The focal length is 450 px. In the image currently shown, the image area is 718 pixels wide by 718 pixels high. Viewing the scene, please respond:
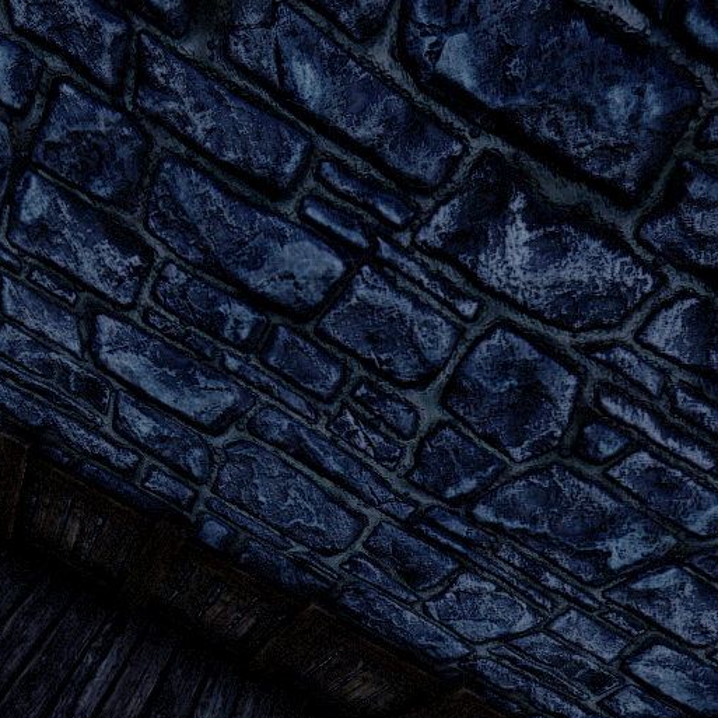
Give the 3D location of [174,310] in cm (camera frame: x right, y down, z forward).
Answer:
(-75, -20, 177)

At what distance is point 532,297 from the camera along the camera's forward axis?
1.51 metres

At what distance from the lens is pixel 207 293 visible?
171cm

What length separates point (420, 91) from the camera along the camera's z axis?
1273 millimetres

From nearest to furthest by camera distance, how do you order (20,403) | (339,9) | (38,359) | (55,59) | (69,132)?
1. (339,9)
2. (55,59)
3. (69,132)
4. (38,359)
5. (20,403)

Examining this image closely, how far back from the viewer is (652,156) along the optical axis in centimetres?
126

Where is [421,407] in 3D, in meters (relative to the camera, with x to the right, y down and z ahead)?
(0.25, 0.20, 1.79)

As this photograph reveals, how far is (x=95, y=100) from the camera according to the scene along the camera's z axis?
4.67ft

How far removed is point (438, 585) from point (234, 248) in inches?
75.2

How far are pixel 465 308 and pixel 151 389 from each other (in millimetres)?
1416

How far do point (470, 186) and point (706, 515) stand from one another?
1.58m

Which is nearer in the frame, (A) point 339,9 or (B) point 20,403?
(A) point 339,9

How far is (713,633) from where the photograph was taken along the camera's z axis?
212cm

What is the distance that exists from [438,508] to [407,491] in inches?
6.4

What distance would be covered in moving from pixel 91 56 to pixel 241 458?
1629 millimetres

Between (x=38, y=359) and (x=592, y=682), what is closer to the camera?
(x=38, y=359)

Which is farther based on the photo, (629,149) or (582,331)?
(582,331)

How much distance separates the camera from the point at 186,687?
281cm

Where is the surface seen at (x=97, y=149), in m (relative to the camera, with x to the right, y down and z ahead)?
(-0.91, -0.72, 1.50)

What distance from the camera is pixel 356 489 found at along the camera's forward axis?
2076 millimetres

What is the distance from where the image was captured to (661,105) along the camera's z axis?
3.96 ft

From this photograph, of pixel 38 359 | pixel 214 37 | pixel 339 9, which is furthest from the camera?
pixel 38 359

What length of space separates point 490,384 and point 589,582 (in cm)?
117
